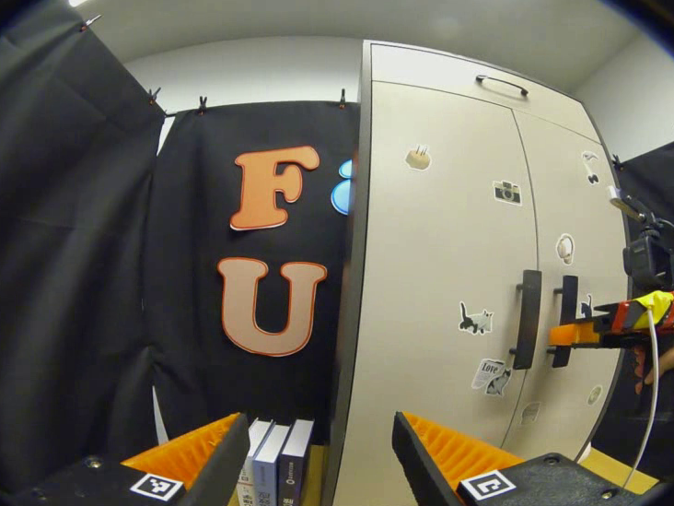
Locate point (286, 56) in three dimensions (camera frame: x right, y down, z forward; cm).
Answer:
(-22.4, -108.4, 110.9)

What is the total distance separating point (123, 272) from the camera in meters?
0.70

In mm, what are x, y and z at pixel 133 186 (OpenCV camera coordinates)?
(-632, -252, 747)

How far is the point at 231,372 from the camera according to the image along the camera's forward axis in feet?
2.78

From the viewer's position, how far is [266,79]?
3.401 ft

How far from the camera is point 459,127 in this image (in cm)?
39.8

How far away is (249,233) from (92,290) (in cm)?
50.8

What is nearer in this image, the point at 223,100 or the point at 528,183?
the point at 528,183

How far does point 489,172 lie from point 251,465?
0.64 metres

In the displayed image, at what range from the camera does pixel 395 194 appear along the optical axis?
37.2cm

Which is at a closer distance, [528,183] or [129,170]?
[528,183]

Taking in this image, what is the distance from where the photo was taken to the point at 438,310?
349 mm

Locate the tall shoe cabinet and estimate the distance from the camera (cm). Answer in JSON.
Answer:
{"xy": [436, 242], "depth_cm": 36.3}

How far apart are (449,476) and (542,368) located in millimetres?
391

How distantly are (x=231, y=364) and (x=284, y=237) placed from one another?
0.50 metres

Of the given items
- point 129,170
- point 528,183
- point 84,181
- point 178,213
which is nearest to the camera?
point 528,183

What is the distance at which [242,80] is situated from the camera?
1.03 metres

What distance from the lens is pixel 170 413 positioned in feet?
2.53
